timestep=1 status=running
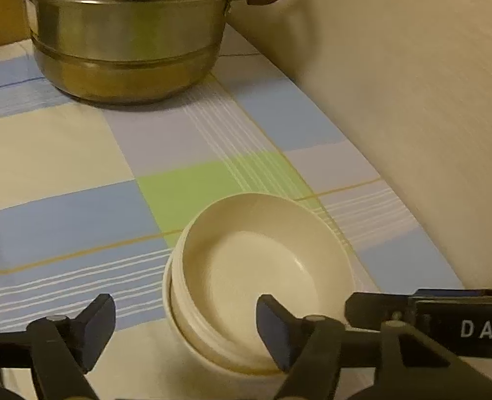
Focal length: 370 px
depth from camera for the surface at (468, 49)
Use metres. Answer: 0.312 meters
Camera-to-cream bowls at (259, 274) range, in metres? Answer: 0.268 meters
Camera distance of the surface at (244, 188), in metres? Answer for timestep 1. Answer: 0.381 meters
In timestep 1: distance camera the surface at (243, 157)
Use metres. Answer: 0.411 meters
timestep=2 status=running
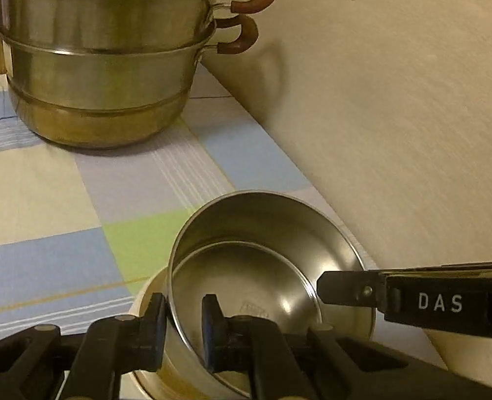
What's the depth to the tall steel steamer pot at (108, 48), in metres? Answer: 0.326 meters
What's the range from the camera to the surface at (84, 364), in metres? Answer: 0.069 meters
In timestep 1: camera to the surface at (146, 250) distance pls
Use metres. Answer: 0.307 meters
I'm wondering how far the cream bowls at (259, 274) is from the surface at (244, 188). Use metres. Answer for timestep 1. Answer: 0.132 meters
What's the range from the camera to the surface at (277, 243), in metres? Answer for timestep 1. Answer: 0.278 meters
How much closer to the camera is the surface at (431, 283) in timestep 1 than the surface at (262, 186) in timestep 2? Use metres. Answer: 0.114 meters
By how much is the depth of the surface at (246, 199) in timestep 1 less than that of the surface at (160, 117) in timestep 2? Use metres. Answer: 0.179 meters
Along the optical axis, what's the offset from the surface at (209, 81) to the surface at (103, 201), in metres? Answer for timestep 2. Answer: -0.247 meters
